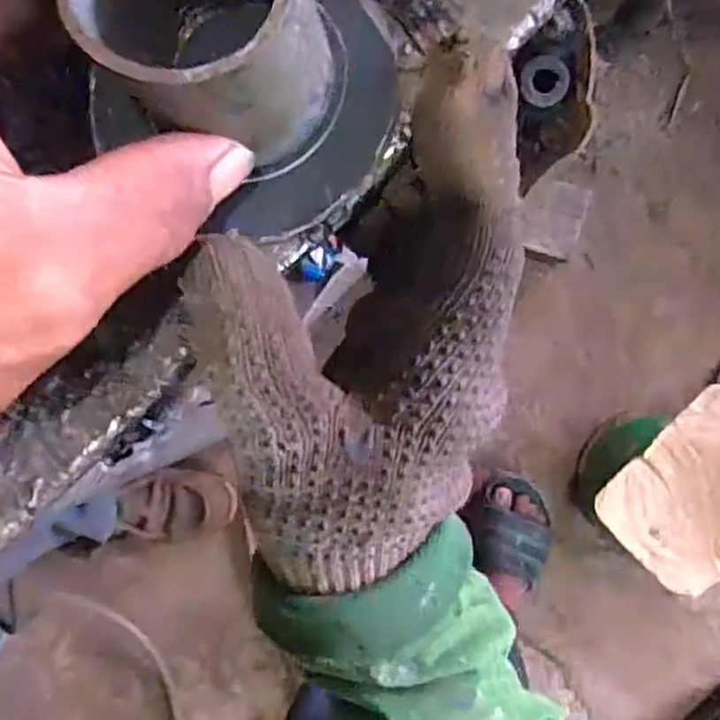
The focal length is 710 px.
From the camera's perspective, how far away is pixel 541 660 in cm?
108.0

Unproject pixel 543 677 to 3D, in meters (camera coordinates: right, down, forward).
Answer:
(0.279, 0.482, 1.076)

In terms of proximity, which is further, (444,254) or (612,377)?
(612,377)

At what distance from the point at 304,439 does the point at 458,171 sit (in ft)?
0.262

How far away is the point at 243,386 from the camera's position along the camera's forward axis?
0.179 meters

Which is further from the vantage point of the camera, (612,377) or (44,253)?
(612,377)

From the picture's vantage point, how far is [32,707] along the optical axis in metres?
1.154

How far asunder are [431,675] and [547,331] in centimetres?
89.4

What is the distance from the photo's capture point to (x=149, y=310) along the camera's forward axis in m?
0.196

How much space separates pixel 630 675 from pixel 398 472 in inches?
40.94

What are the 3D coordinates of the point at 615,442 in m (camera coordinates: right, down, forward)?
(0.379, 0.123, 1.051)

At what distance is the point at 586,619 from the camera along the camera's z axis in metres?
1.067

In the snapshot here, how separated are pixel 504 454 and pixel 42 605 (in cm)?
77.5

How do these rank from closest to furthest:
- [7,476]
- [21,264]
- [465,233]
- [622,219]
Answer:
[21,264] → [465,233] → [7,476] → [622,219]

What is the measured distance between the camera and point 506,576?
3.285 feet

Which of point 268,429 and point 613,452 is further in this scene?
point 613,452

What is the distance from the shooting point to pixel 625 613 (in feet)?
3.471

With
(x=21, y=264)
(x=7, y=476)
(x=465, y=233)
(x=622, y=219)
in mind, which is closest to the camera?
(x=21, y=264)

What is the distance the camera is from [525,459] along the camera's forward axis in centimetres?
108.2

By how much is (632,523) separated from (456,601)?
27.83 inches

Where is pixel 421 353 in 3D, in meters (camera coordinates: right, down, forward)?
(0.016, -0.002, 0.188)

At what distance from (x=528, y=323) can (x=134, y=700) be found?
874 millimetres

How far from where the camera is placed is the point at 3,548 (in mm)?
203
